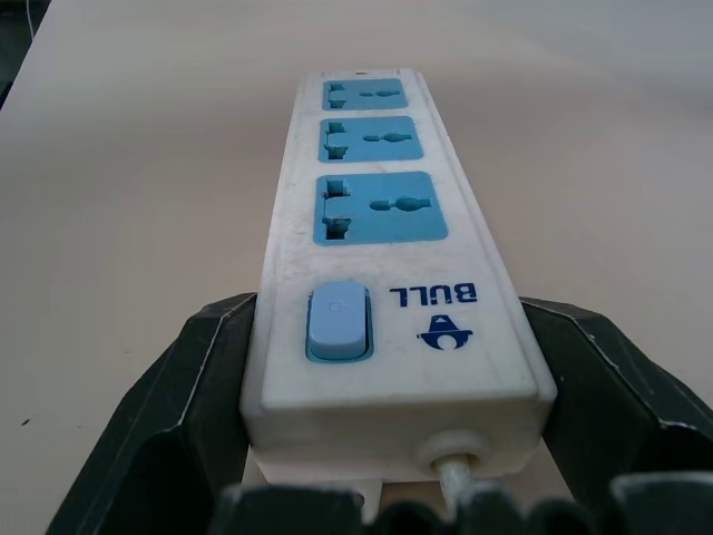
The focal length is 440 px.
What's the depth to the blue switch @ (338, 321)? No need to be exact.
~8 cm.
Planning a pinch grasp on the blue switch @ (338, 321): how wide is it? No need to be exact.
~1 cm.
